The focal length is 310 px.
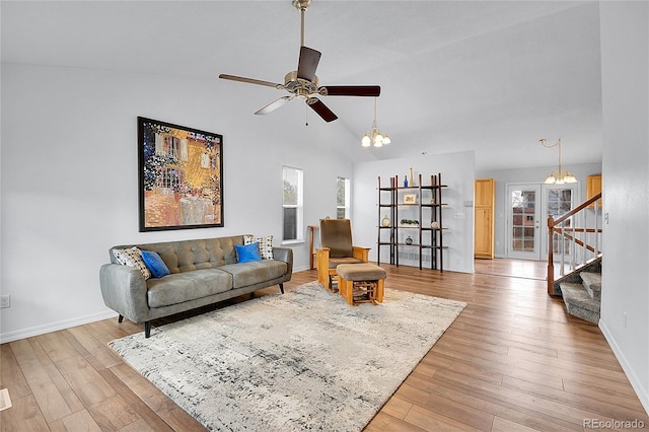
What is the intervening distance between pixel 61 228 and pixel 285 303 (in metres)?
2.53

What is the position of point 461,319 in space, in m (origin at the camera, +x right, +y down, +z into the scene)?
(1.52, 1.15, 3.39)

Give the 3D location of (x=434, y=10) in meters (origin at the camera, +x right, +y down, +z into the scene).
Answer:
(1.06, -1.98, 2.97)

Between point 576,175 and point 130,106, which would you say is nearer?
point 130,106

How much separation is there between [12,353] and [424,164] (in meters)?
6.71

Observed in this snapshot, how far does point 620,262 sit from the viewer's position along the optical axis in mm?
2494

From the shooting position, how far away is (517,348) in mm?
2684

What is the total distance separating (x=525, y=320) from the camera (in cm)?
335

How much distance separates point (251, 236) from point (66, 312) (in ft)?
7.59

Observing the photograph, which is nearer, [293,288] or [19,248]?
[19,248]

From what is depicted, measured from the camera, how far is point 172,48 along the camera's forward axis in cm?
311

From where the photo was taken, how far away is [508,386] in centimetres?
209

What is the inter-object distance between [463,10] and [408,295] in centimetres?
340

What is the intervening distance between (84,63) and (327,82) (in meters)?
3.01

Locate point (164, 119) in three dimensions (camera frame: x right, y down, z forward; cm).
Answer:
(-204, -123, 392)

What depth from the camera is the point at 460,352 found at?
8.55 ft

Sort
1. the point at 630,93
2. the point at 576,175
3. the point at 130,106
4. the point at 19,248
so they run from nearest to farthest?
the point at 630,93 < the point at 19,248 < the point at 130,106 < the point at 576,175

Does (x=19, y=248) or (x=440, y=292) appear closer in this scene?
(x=19, y=248)

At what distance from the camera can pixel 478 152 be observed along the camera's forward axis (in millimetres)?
7281

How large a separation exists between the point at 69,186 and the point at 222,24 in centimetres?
227

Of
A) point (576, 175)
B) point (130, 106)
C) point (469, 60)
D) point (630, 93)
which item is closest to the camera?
point (630, 93)

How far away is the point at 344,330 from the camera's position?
10.1 ft

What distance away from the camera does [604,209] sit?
3.04 meters
